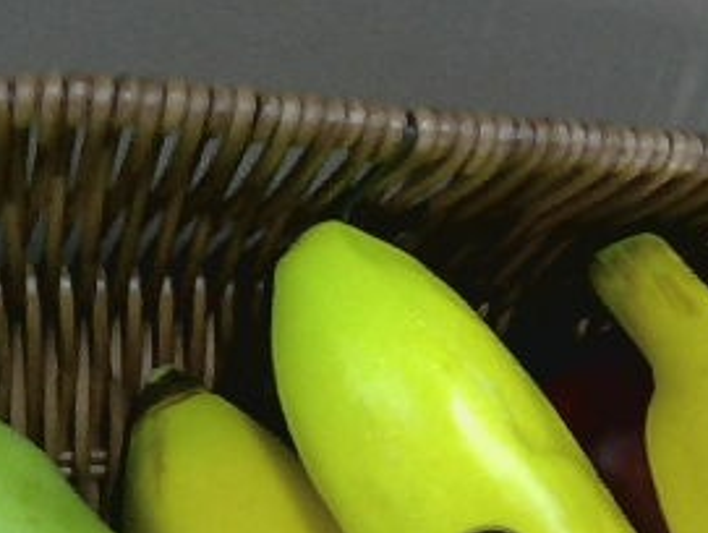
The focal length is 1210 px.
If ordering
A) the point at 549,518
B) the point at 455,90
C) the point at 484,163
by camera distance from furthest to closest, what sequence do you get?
the point at 455,90
the point at 484,163
the point at 549,518

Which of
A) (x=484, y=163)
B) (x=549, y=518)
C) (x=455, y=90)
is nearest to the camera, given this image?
(x=549, y=518)

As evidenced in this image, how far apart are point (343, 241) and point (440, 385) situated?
0.085 ft

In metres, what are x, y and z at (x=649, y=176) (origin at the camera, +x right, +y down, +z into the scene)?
(0.044, -0.014, 0.192)

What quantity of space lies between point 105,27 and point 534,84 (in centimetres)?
8.1

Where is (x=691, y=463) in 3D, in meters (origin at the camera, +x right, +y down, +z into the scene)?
(0.043, 0.026, 0.162)

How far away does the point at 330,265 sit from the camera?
16.7 centimetres

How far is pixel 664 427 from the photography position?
168mm

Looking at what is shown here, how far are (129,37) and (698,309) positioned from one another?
0.097 m

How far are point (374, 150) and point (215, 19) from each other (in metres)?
0.046

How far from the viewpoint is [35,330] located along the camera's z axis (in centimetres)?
19.1

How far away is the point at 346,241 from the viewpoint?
0.171 m

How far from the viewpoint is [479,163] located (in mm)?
177

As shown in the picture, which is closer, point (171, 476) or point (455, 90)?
point (171, 476)

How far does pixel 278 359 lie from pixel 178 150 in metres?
0.032

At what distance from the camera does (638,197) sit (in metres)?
0.198

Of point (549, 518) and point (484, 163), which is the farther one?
point (484, 163)

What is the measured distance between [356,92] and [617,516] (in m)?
0.089

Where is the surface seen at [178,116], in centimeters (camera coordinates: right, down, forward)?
(-2.3, -2.0, 15.6)

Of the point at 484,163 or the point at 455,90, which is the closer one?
the point at 484,163

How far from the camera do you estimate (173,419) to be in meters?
0.178

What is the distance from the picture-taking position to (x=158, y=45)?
19.7cm

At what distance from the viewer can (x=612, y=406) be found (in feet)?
0.618
